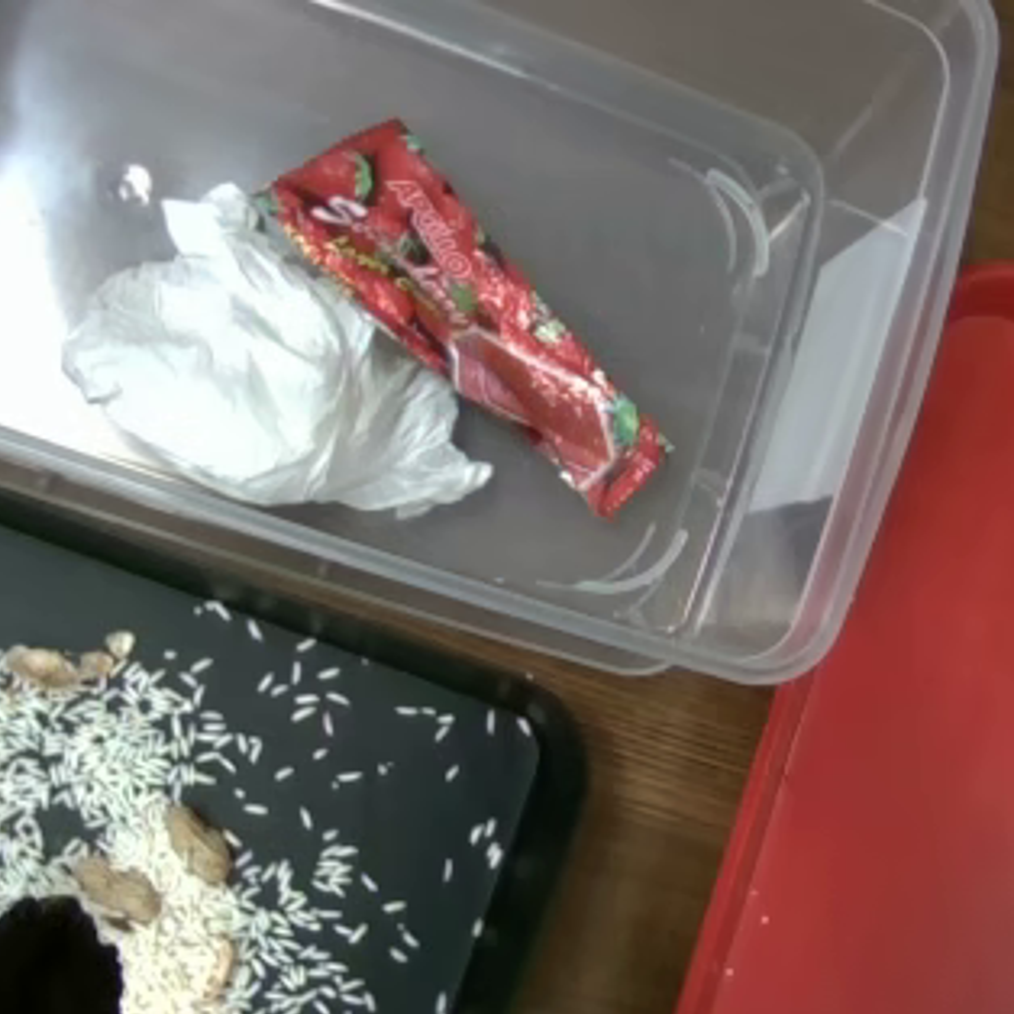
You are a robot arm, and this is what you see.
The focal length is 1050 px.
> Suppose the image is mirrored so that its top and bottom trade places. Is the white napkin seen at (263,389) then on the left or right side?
left
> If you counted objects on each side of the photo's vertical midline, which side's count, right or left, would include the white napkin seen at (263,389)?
left
